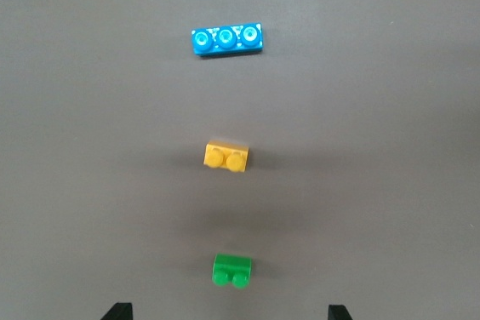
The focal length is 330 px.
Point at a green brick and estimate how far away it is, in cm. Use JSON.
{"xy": [232, 271], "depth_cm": 54.7}
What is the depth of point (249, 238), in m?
0.574
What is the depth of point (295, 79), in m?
0.490
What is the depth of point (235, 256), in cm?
58.3
